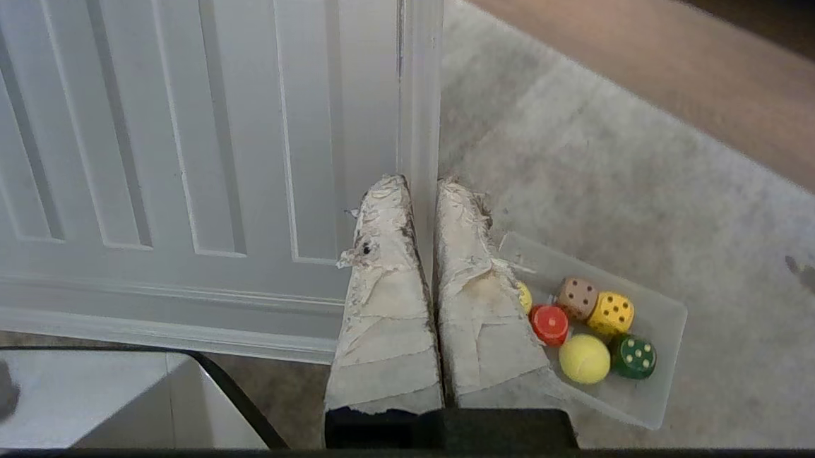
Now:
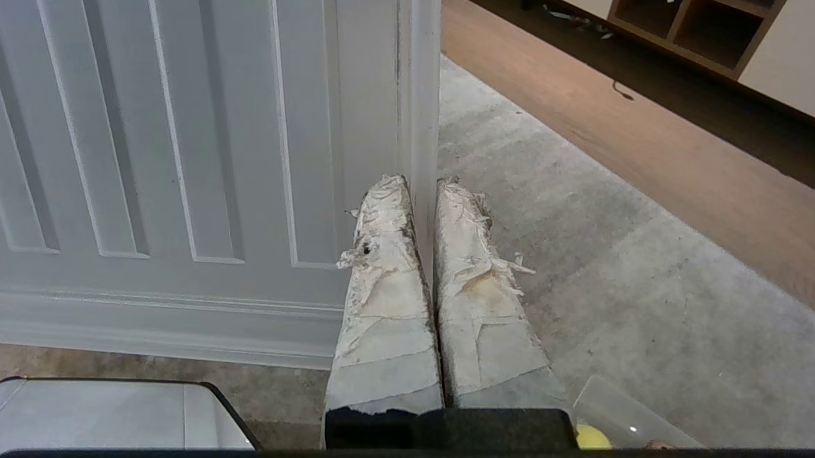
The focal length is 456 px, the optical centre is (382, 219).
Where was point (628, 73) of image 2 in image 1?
out of view
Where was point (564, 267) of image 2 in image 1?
[472, 133]
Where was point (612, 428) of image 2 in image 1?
[529, 276]
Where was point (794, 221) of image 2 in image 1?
[682, 46]
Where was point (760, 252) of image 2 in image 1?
[652, 83]
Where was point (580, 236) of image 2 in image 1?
[484, 99]
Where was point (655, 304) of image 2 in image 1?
[560, 152]
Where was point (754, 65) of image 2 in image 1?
out of view
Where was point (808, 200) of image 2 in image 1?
[693, 22]
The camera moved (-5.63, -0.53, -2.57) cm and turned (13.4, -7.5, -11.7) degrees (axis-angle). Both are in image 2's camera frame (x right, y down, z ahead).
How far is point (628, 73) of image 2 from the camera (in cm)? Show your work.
In image 1: out of view, so can't triangulate
Depth by eye ≈ 130.2 cm
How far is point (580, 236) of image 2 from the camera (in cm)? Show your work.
In image 1: (484, 99)
Lens distortion: small
Without the rotation = (484, 99) rotated by (-13.4, 7.5, 11.7) degrees = (557, 234)
Parallax in x = 557 − 580 = -23 px
Pixels from centre = 557 − 382 = 175 px
Depth = (focal length × move right − pixels from centre × move ahead) / parallax = (456 × (-5.63) − 175 × (-2.57)) / (-23) = (-2567.28 − (-449.75)) / (-23) = -2117.53 / (-23) = 92.1 cm
